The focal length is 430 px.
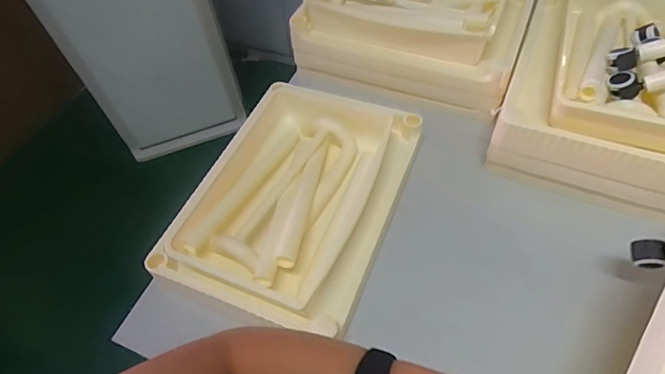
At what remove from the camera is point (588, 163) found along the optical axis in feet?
2.27

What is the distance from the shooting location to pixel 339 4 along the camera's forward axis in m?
0.90

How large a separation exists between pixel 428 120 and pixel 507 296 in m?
0.38

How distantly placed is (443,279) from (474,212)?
144mm

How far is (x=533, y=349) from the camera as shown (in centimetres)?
78.8

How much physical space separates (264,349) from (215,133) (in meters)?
1.77

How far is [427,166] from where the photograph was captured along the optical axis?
836 mm

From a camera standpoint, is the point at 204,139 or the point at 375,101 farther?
the point at 204,139

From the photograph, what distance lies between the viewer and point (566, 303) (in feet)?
2.55

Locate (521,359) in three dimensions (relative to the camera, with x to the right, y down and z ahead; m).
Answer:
(0.349, 0.319, 0.794)

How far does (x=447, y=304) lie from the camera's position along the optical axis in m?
0.84

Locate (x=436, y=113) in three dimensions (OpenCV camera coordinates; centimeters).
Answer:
(20.8, -14.7, 86.3)

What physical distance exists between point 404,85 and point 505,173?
0.877 ft

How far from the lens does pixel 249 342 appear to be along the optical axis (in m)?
0.36

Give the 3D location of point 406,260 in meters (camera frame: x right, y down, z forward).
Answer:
(0.144, 0.144, 0.840)

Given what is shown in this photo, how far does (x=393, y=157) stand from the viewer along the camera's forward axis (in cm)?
80.7

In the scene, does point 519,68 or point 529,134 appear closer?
point 529,134

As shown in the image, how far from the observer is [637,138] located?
67.8 centimetres

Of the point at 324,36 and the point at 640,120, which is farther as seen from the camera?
the point at 324,36

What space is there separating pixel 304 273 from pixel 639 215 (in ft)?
1.83

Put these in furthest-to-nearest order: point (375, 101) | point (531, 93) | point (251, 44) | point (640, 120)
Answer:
point (251, 44), point (375, 101), point (531, 93), point (640, 120)

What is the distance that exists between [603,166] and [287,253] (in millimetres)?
520

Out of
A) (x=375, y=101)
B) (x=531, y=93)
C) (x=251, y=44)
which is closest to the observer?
(x=531, y=93)
